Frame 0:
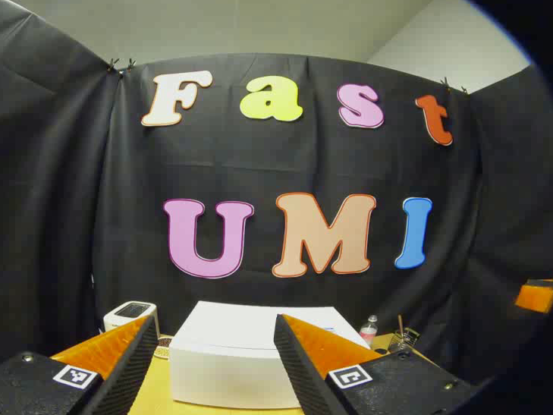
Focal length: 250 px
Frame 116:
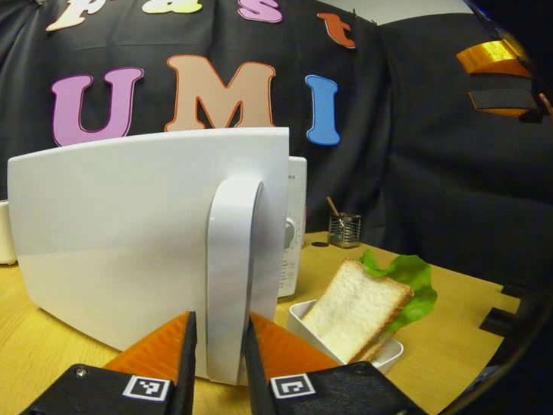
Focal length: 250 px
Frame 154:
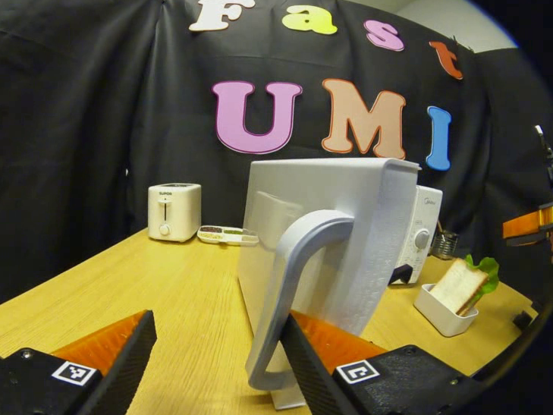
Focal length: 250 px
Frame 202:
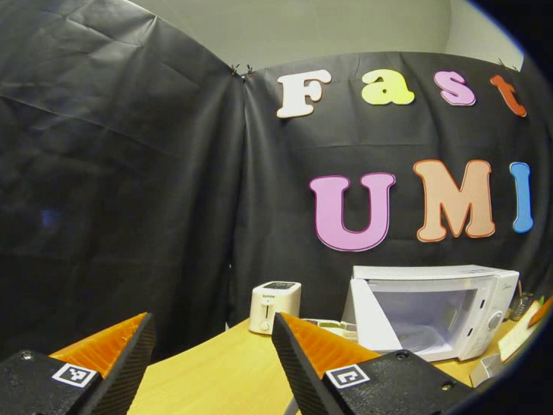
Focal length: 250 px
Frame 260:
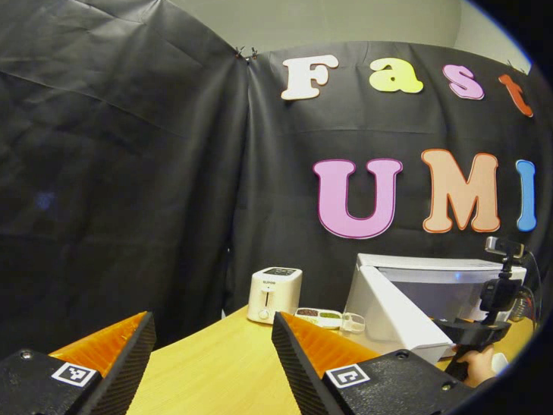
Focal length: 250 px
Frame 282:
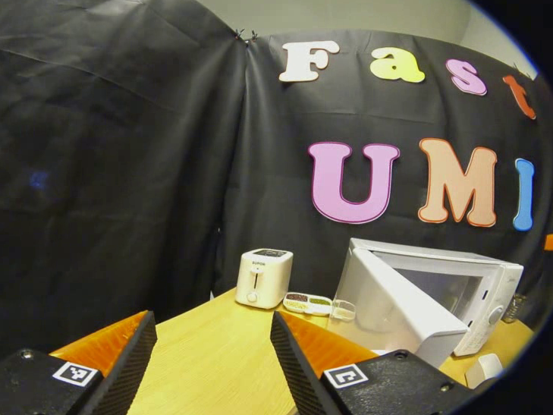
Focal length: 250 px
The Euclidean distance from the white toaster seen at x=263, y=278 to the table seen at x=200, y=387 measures 0.370m.
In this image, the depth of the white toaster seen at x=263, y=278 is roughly 0.596m.
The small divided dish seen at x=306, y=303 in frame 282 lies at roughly 0.665m from the camera.
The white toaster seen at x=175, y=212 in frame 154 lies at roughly 0.583m from the camera.
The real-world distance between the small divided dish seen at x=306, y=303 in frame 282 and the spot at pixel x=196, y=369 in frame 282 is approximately 0.434m.
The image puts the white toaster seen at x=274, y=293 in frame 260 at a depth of 0.597m.
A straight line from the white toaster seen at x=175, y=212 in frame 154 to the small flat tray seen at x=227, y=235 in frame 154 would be 0.185m long.
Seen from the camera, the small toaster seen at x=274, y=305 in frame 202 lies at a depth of 0.615m.
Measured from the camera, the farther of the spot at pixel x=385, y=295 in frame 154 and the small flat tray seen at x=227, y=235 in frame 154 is the small flat tray seen at x=227, y=235 in frame 154.
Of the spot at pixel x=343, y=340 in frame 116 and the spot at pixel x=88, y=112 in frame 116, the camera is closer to the spot at pixel x=343, y=340 in frame 116.
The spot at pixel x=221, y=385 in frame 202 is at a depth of 0.325m.
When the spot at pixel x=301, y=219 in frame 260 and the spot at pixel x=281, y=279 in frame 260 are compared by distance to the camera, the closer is the spot at pixel x=281, y=279 in frame 260.
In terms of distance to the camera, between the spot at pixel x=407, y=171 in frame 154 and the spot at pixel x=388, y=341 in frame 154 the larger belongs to the spot at pixel x=388, y=341 in frame 154.
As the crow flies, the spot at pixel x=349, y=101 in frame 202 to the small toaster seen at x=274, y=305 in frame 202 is 0.922m.
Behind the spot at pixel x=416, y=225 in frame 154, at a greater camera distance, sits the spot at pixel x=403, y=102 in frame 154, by 0.324m.
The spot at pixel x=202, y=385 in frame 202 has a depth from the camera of 0.313m.
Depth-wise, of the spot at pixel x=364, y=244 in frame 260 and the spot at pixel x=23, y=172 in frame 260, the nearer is the spot at pixel x=23, y=172 in frame 260.
